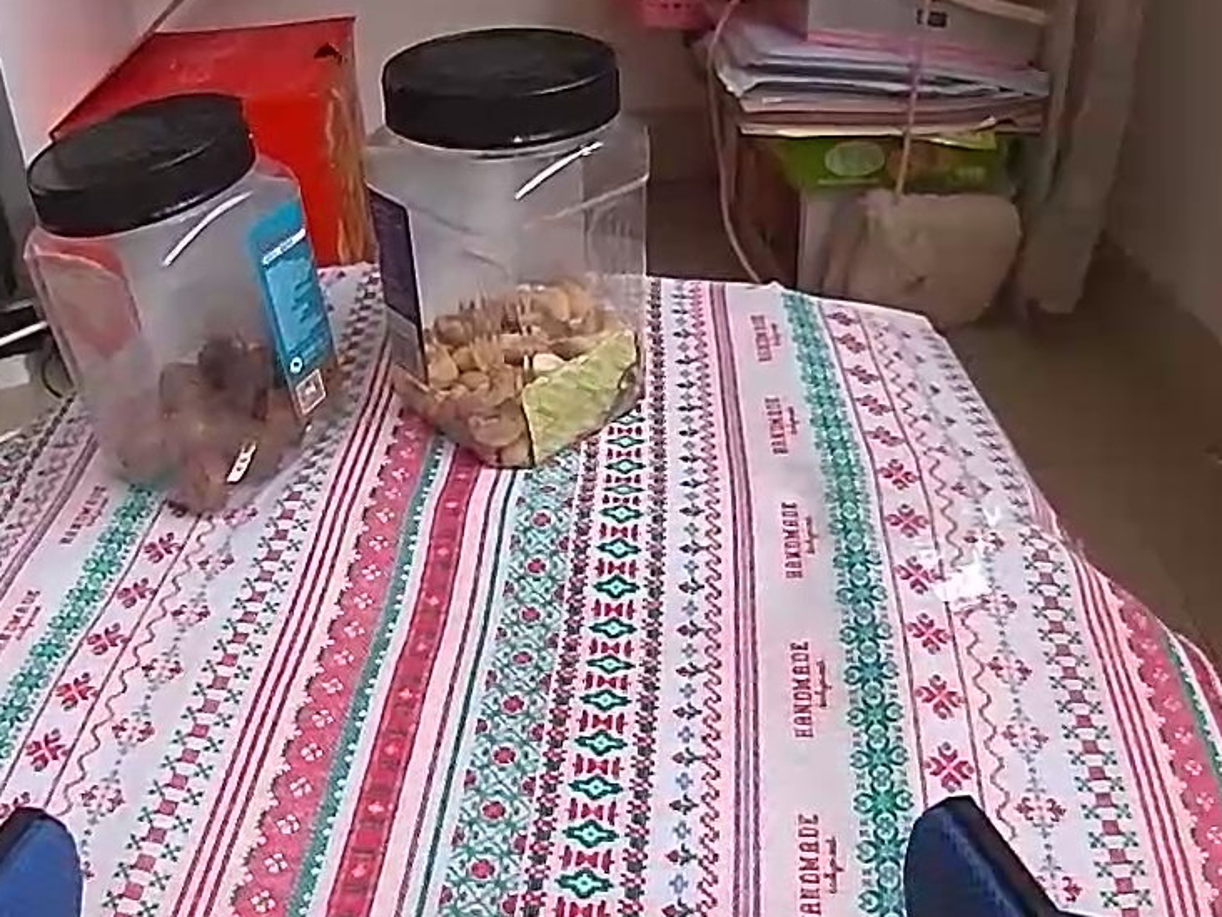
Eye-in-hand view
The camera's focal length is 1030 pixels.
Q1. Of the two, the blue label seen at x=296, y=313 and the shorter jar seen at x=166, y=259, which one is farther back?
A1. blue label

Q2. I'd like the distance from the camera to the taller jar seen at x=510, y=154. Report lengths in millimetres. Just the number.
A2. 356

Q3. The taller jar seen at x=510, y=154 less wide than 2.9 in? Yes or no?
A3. No.

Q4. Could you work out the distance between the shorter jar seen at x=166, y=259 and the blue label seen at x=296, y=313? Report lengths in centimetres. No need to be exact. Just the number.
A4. 7

